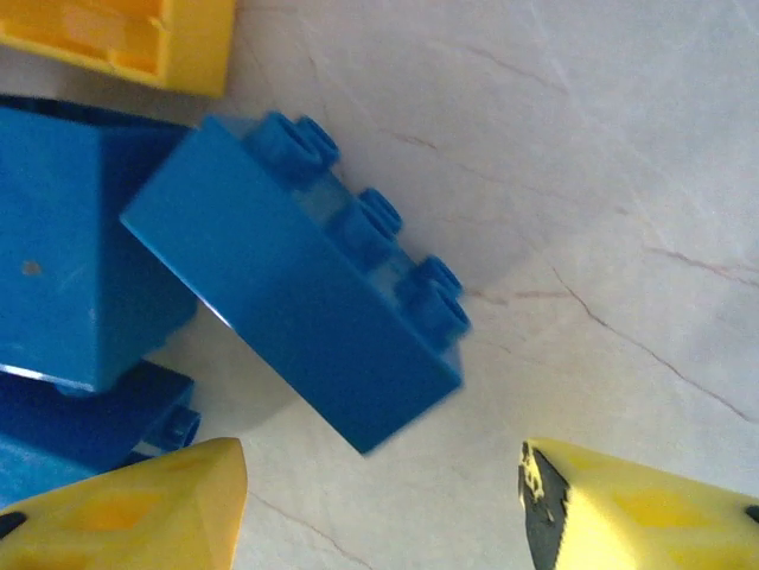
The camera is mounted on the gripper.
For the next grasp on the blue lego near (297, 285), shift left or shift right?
left

